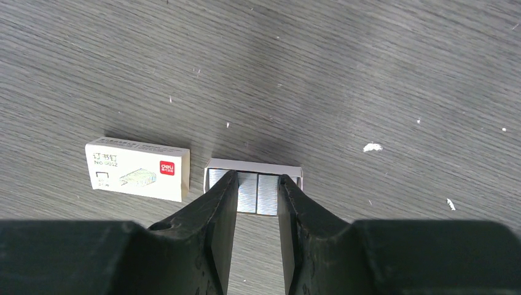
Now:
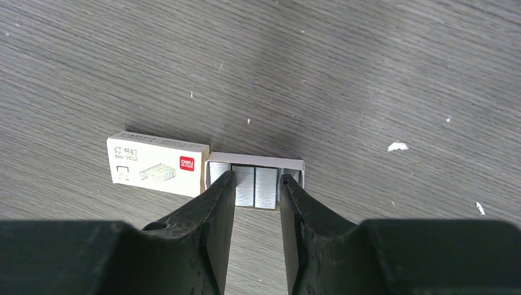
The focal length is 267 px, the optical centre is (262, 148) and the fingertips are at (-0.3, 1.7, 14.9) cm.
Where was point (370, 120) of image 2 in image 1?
[345, 122]
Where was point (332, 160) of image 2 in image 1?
[310, 161]
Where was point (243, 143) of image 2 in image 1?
[223, 147]
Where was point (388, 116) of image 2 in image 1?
[362, 118]
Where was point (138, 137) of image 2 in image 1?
[117, 143]
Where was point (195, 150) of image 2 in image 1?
[175, 154]
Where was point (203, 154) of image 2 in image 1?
[183, 158]
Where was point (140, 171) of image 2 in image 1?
[120, 176]
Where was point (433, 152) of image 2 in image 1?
[406, 151]
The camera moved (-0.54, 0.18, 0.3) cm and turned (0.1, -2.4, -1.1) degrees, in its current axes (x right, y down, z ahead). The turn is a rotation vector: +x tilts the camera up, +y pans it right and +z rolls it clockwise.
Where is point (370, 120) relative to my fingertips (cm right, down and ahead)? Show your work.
Same point in image 1: (345, 122)
Lens distortion: small
With the camera's turn undone = (345, 122) rotated by (-0.1, 2.4, 1.1) degrees = (358, 124)
Parallax in x = 358 - 370 = -12 px
Pixels from centre = 358 - 262 = 96 px
Depth = (focal length · move right - pixels from centre · move ahead) / parallax = (267 · (-0.54) - 96 · 0.3) / (-12) = (-144.18 - 28.8) / (-12) = -172.98 / (-12) = 14.4 cm
Right of the camera = (x - centre x) · depth / focal length = (370 - 262) · 14.4 / 267 = 5.8 cm
Down from the camera = (y - centre y) · depth / focal length = (120 - 148) · 14.4 / 267 = -1.5 cm
Offset = (right, down, depth) - fingertips = (5.8, -1.5, 14.4) - (-0.3, 1.7, 14.9) = (6.1, -3.2, -0.5) cm
Would the fingertips close on that exact spot? no
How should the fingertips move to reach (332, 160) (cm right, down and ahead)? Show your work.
Same point in image 1: (310, 161)
Lens distortion: small
With the camera's turn undone = (310, 161) rotated by (-0.1, 2.4, 1.1) degrees = (321, 163)
Parallax in x = 321 - 332 = -11 px
Pixels from centre = 321 - 262 = 59 px
Depth = (focal length · move right - pixels from centre · move ahead) / parallax = (267 · (-0.54) - 59 · 0.3) / (-11) = (-144.18 - 17.7) / (-11) = -161.88 / (-11) = 14.7 cm
Right of the camera = (x - centre x) · depth / focal length = (332 - 262) · 14.7 / 267 = 3.9 cm
Down from the camera = (y - centre y) · depth / focal length = (160 - 148) · 14.7 / 267 = 0.7 cm
Offset = (right, down, depth) - fingertips = (3.9, 0.7, 14.7) - (-0.3, 1.7, 14.9) = (4.2, -1.0, -0.2) cm
Would the fingertips close on that exact spot? maybe
